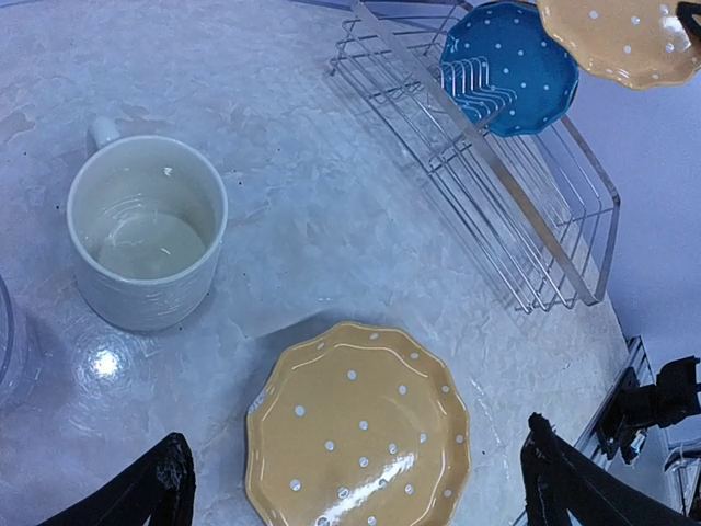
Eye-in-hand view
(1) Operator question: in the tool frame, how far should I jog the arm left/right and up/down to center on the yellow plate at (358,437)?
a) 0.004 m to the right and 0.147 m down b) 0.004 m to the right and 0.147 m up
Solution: a
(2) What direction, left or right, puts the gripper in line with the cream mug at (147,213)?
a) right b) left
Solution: b
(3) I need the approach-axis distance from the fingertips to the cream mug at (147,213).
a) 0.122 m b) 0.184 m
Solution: b
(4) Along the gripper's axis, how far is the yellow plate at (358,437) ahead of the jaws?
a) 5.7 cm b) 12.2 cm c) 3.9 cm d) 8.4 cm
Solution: b
